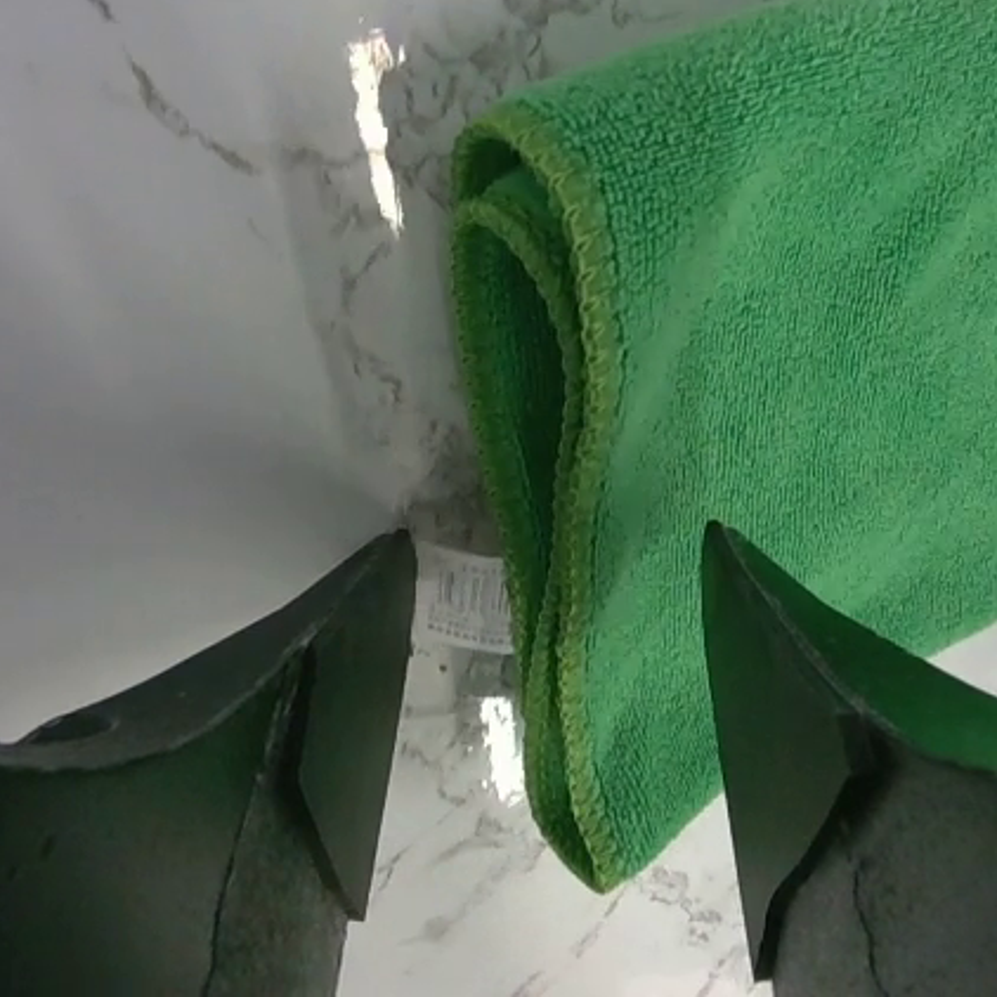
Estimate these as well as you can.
Question for the scene: gripper goes 0.079 metres ahead in its facing direction — is the green towel located at (903, 277) still beyond it? Answer yes or no.
Answer: no
Exercise: find the lateral displacement from the fingertips to the green towel located at (903, 277).
Answer: 0.059 metres to the right
